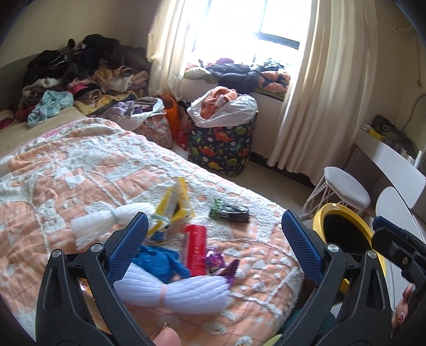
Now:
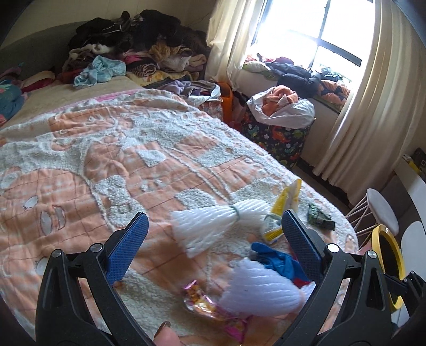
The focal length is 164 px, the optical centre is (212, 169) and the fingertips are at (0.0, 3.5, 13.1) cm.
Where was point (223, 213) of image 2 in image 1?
[100, 216]
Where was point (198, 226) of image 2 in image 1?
[82, 227]
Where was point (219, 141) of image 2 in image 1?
[130, 156]
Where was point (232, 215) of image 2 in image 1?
[108, 217]
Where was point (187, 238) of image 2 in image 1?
[76, 236]
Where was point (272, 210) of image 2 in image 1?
[155, 210]
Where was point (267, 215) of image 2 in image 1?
[148, 215]
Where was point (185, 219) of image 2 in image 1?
[75, 223]
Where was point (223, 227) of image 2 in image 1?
[102, 227]
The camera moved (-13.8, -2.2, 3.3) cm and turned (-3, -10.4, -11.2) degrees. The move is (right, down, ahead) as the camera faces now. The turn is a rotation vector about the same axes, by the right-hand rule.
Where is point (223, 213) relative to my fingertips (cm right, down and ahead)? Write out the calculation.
Same point in image 1: (100, 216)
Lens distortion: too large to triangulate
Depth by eye ≈ 17.3 cm
Right of the camera = (x - centre x) × depth / focal length = (223 - 212) × 17.3 / 164 = 1.2 cm
Down from the camera = (y - centre y) × depth / focal length = (213 - 169) × 17.3 / 164 = 4.6 cm
Offset = (right, down, depth) - fingertips = (1.2, 4.6, 17.3) - (0.0, 3.5, 13.1) = (1.2, 1.1, 4.2) cm
Between the fingers? no
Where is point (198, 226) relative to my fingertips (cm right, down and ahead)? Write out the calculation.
Same point in image 1: (82, 227)
Lens distortion: too large to triangulate
Depth by eye ≈ 15.5 cm
Right of the camera ≈ -1.4 cm
Down from the camera ≈ 5.7 cm
Offset = (right, down, depth) - fingertips = (-1.4, 5.7, 15.5) - (0.0, 3.5, 13.1) = (-1.4, 2.2, 2.4) cm
Between the fingers? no
